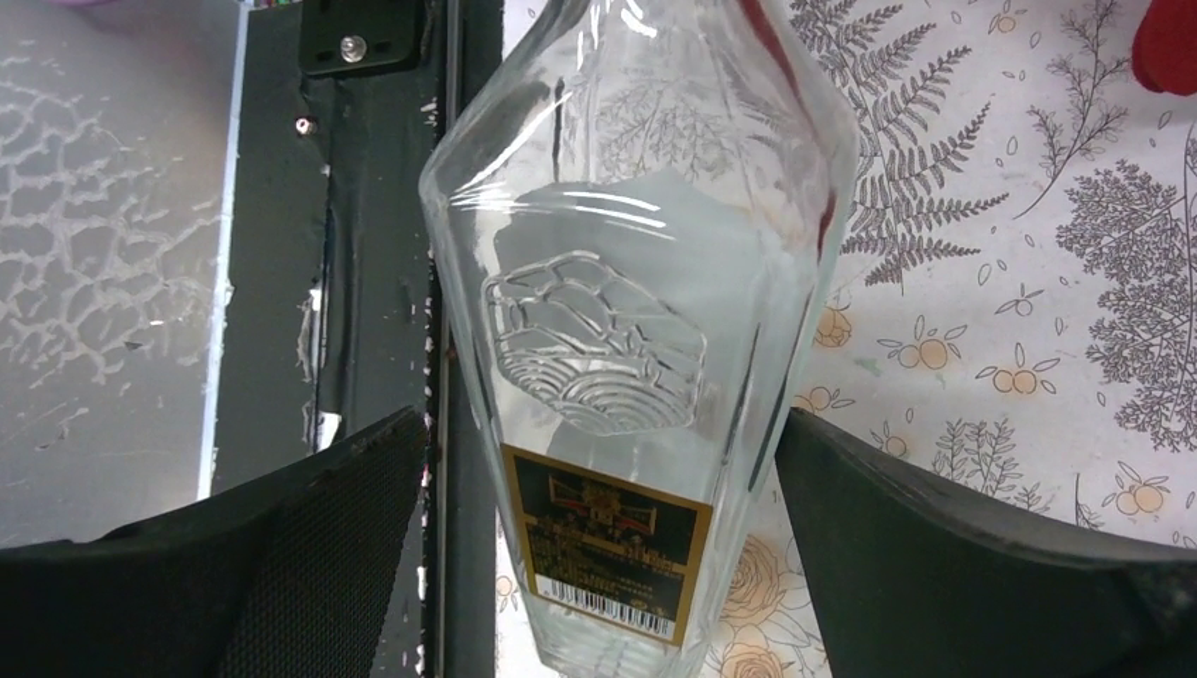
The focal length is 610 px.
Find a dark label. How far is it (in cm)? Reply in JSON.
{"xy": [613, 536], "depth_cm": 13.0}
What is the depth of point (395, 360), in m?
0.307
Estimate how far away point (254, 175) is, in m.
0.338
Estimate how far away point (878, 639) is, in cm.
9.4
